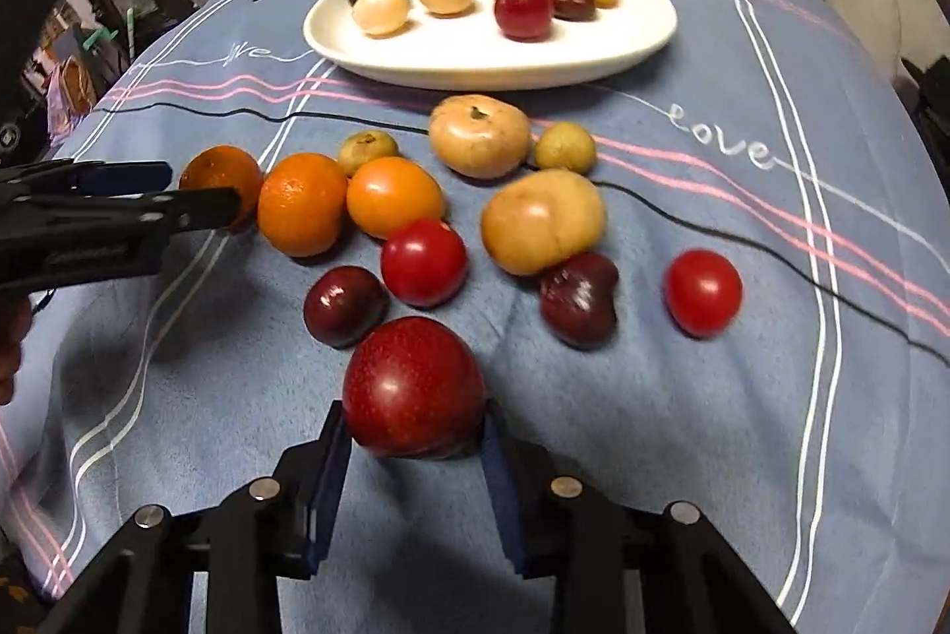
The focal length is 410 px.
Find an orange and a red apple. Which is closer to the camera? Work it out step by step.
Orange: at (303, 192), depth: about 15.1 cm
Red apple: at (413, 385), depth: about 10.0 cm
Depths: 10.0 < 15.1
Closer: red apple
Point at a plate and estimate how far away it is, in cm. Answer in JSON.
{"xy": [464, 52], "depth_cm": 21.4}
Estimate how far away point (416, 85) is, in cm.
18.5
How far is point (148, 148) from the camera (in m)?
0.262
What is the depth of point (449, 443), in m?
0.104
